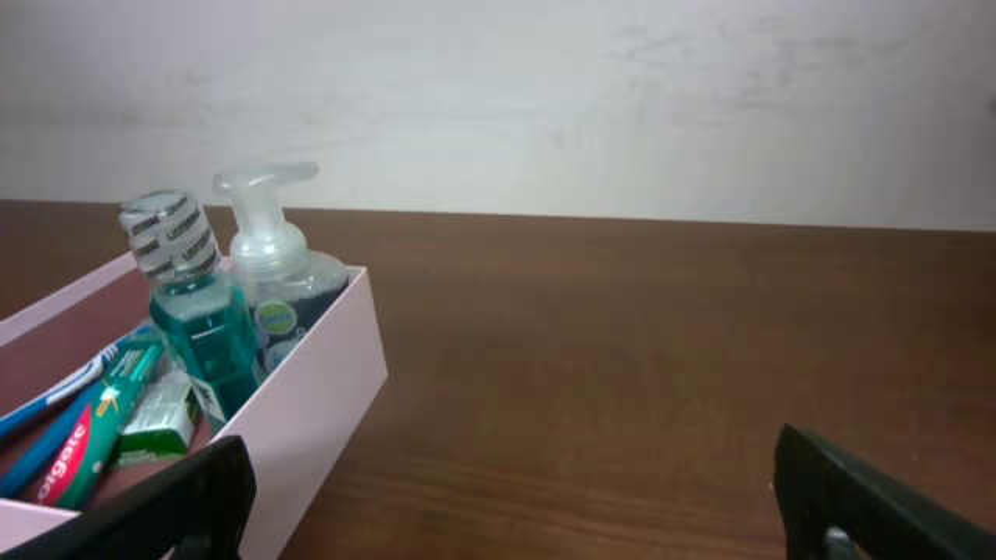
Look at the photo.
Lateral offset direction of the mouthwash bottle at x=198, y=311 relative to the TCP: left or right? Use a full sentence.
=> For alignment with the mouthwash bottle at x=198, y=311, the direction of travel is left.
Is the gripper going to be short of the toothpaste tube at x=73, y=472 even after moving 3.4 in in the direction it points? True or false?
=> true
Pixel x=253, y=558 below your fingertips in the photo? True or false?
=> True.
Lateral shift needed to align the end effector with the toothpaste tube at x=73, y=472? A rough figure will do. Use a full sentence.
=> The off-center distance of the toothpaste tube at x=73, y=472 from the gripper centerline is 9 in left.
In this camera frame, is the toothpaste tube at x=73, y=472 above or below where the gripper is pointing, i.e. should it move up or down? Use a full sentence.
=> In the wrist camera frame, the gripper points at the toothpaste tube at x=73, y=472 by going down.
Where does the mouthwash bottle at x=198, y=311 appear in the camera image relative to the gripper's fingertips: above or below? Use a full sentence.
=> In the camera image, the mouthwash bottle at x=198, y=311 is above the gripper's fingertips.
